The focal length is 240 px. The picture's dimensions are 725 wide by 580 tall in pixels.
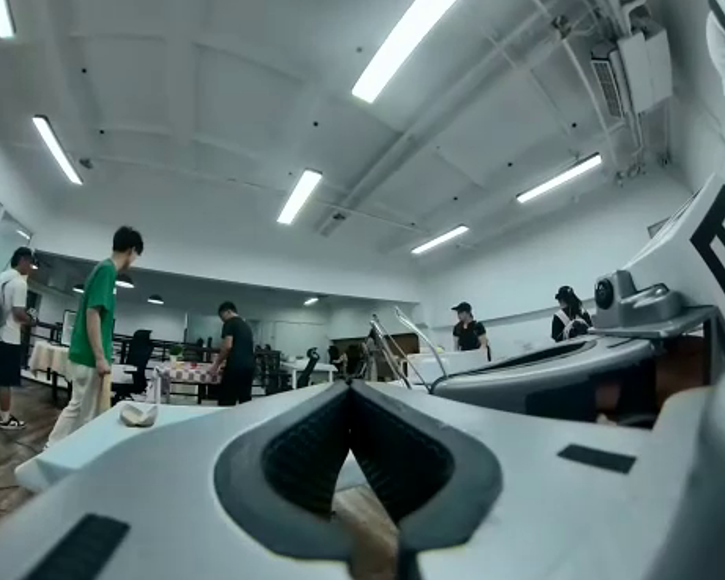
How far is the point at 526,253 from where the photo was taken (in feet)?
12.615

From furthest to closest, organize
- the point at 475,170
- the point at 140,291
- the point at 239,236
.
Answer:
the point at 140,291, the point at 239,236, the point at 475,170

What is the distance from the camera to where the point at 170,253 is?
9.959ft

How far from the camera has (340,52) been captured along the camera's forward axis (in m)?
1.560

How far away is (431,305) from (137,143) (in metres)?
6.317

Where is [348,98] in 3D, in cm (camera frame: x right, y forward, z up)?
(-11.6, 203.4, 200.8)

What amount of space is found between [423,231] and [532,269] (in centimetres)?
207.4

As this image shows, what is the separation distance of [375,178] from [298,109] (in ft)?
4.659

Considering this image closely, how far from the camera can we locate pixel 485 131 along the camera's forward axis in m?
2.312

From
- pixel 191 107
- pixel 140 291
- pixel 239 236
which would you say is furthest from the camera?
pixel 140 291

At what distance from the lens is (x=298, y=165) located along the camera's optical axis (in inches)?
118.54

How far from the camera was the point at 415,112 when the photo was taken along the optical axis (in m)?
2.173

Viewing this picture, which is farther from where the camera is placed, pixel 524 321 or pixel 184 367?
pixel 524 321

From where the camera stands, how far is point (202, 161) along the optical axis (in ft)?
8.904

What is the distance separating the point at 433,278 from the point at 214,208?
15.849 ft

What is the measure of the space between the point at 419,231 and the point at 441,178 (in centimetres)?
125.9

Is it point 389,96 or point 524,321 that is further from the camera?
point 524,321

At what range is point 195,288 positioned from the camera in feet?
18.800

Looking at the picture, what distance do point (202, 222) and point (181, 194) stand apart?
654mm

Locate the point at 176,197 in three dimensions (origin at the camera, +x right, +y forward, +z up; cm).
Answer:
(-313.6, 314.9, 153.4)

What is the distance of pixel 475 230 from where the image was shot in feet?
14.279

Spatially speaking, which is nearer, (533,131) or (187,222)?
(533,131)

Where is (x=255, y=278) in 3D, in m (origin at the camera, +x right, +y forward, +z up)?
(-1.799, 3.759, 0.168)
